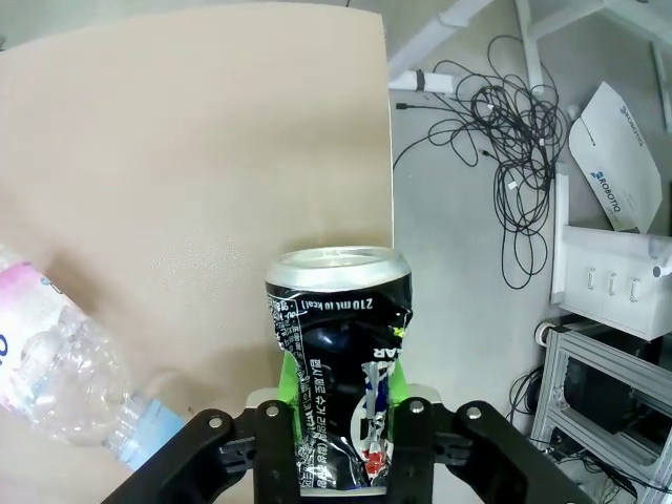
Q1. Tell me the distance from the viewpoint to the spot at pixel 113,213. Roughly is fine. Answer in a sentence.
A1. The spot at pixel 113,213 sits about 14 centimeters away.

Q2. Would you say the spot at pixel 468,200 sits under 200 centimeters away from the camera? Reply YES or NO.
A2. YES

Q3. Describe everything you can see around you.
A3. My gripper is holding a dented black and silver drink can over a beige tabletop, with a clear plastic bottle with a light blue cap lying to the left. To the right, beyond the table edge, a tangle of black cables lies on the grey floor. Near the cables are a white box marked ROBOTIQ, a white unit with small handles and a metal-framed structure.

Q4. At what distance from the camera does the spot at pixel 519,225 appear? Roughly is fine. Answer in a sentence.
A4. Its depth is about 116 centimeters.

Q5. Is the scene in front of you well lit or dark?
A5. The scene is brightly and evenly lit.

Q6. Camera distance of the crushed silver can at 336,348? Roughly is fine. Tell me briefly.
A6. About 10 centimeters from the camera.

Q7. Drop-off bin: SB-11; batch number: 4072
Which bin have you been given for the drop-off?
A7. The drop-off bin is SB-11.

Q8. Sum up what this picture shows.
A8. A robot gripper holds a dented drink can at the edge of a beige table, with a plastic bottle to the left and tangled cables on the floor to the right.

